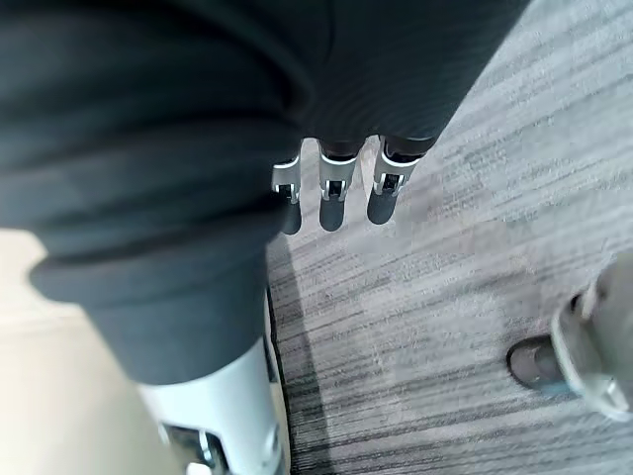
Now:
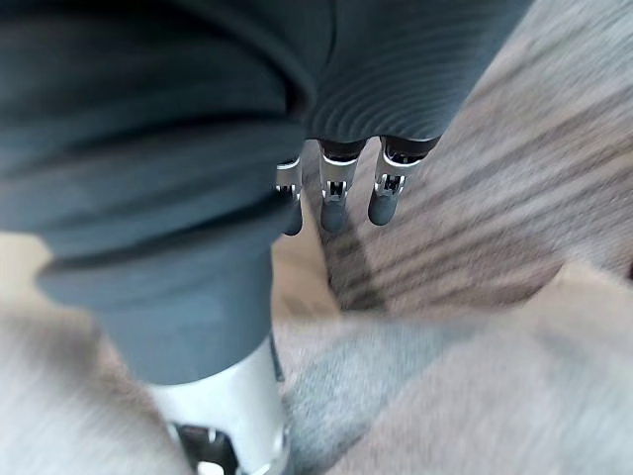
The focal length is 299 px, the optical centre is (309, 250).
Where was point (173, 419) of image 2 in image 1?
on the gripper
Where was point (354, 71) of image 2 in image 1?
on the gripper
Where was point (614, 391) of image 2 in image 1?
out of view
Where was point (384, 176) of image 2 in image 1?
on the gripper
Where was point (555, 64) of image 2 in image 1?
[479, 327]
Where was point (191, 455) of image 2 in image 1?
on the gripper
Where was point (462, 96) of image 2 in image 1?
on the gripper
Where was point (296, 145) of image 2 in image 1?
on the gripper
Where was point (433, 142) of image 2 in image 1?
on the gripper
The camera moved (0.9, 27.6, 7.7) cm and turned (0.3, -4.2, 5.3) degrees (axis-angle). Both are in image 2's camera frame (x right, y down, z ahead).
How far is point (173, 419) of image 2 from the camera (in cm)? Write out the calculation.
In image 1: it moves with the camera, so can't triangulate
Estimated depth ~ 6.2 cm
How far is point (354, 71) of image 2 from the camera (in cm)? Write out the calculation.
In image 1: it moves with the camera, so can't triangulate
Estimated depth ~ 6.6 cm
